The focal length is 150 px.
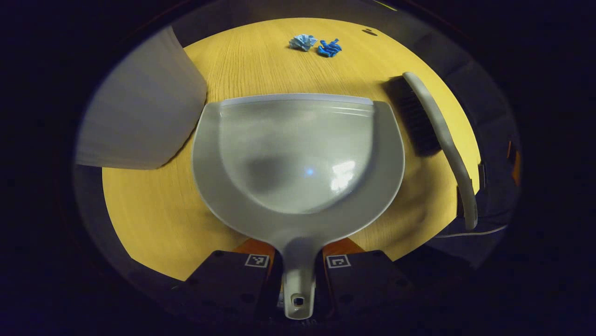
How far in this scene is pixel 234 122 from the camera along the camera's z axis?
0.507ft

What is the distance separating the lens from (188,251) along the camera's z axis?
150 millimetres

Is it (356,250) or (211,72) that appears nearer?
(356,250)

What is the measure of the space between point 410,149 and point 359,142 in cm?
10.8

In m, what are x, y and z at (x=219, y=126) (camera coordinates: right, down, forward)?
(-0.092, -0.060, 0.152)

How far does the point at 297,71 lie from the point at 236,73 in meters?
0.097

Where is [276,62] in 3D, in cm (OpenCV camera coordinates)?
(-3.3, -19.8, 17.8)

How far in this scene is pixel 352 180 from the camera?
0.156 metres

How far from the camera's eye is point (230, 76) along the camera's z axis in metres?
0.171

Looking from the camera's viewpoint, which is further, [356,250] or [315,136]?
[315,136]

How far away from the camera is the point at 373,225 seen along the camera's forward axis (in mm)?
171

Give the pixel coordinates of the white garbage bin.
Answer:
(139, 121)

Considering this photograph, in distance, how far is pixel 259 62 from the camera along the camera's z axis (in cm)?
17.6

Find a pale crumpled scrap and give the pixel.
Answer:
(302, 42)

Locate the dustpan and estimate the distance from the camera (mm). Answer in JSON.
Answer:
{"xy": [298, 158], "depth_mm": 159}

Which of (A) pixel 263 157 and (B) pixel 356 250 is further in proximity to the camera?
(A) pixel 263 157

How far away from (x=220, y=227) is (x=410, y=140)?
31.0 centimetres

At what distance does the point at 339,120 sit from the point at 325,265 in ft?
0.518

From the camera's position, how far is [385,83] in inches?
7.32

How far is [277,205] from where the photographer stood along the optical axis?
0.495ft
